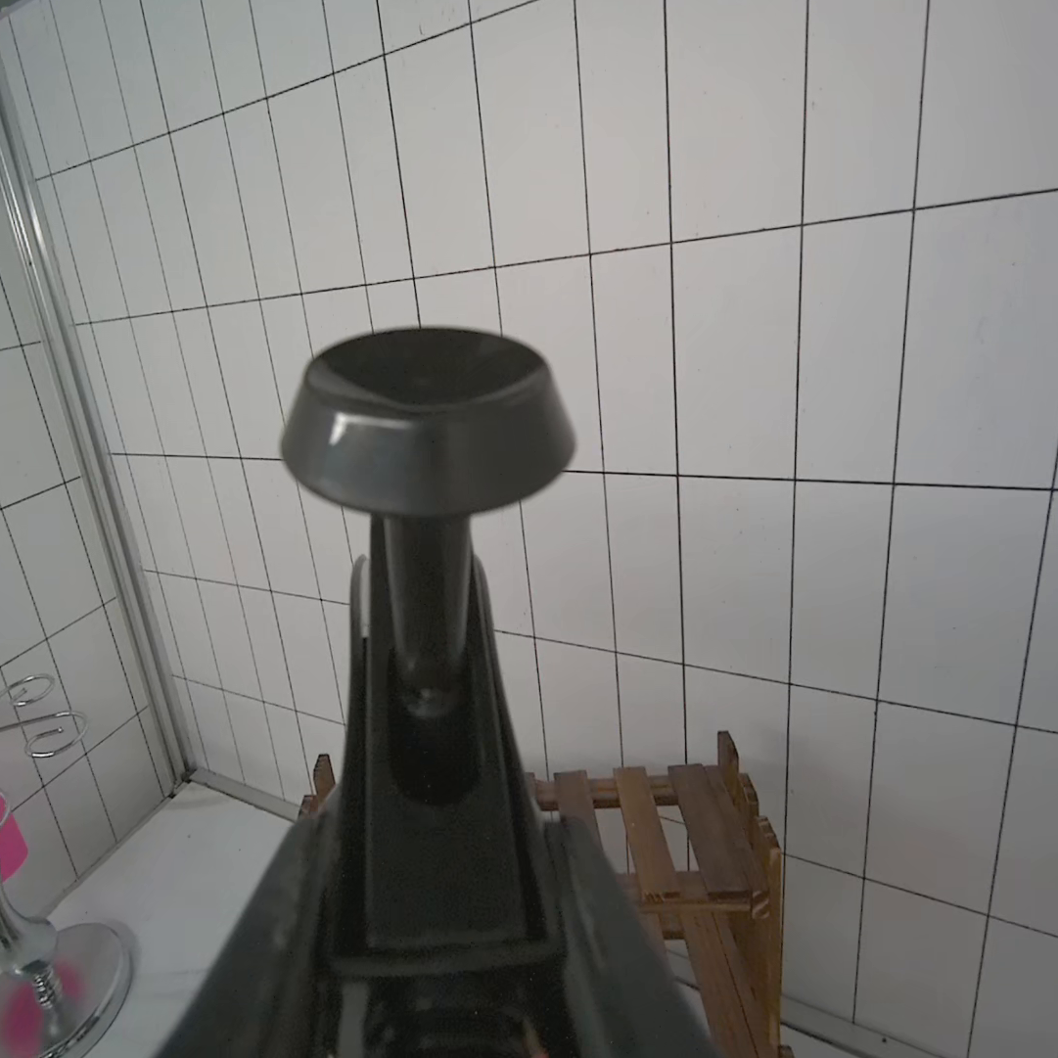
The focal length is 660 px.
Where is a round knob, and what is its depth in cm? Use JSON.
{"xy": [431, 428], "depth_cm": 7.0}
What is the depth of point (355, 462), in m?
0.07
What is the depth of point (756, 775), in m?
0.55
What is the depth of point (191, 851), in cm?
85.6
